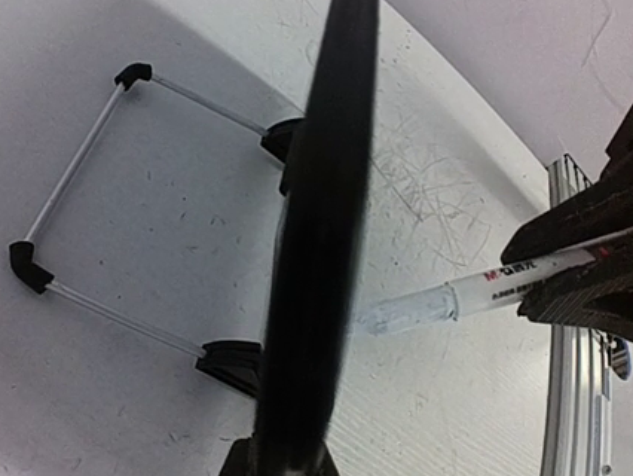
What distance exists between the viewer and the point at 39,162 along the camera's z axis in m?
0.238

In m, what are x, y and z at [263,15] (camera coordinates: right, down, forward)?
(-0.047, -0.204, 0.434)

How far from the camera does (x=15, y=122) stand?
9.37 inches

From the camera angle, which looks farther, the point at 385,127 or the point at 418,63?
the point at 418,63

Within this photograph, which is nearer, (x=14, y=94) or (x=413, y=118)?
(x=14, y=94)

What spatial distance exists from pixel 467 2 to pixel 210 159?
500 millimetres

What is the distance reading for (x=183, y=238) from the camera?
10.83 inches

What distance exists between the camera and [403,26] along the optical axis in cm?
62.5

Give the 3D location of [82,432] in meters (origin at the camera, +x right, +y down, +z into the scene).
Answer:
(-0.100, 0.087, 0.195)

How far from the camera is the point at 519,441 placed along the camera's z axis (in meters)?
0.369

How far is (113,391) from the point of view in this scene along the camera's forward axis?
0.699 feet

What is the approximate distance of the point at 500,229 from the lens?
1.671 feet

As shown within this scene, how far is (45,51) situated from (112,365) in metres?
0.198

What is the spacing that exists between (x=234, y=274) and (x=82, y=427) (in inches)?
4.82

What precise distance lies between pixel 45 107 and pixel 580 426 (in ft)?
1.635

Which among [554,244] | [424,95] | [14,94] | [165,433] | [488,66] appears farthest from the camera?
[488,66]

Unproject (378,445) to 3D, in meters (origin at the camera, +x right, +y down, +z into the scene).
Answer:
(0.038, 0.124, 0.285)

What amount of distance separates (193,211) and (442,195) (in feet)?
0.850

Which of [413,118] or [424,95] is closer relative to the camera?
[413,118]

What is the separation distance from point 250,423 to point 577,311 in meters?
0.173

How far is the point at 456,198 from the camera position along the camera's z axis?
0.479 meters

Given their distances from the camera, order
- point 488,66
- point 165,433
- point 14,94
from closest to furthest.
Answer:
point 165,433
point 14,94
point 488,66

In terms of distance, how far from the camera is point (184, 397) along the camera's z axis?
233mm
